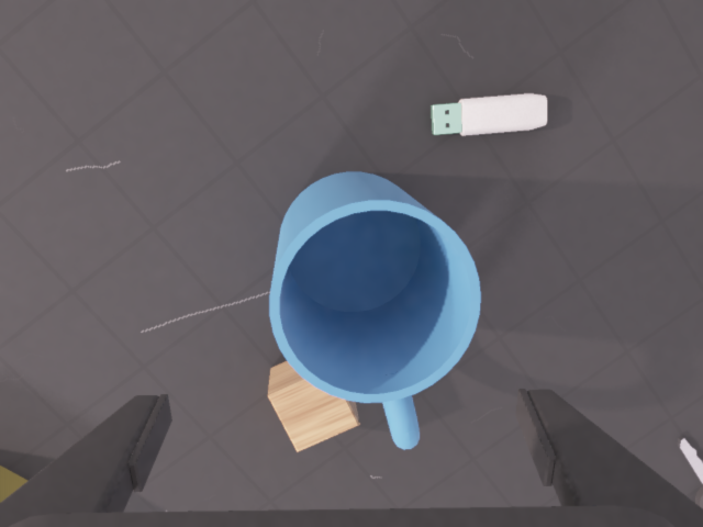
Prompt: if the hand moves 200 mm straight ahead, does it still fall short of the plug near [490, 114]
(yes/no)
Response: no

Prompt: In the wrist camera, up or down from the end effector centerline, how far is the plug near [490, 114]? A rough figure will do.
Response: 41 mm up

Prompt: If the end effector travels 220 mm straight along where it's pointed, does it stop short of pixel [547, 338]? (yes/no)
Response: no

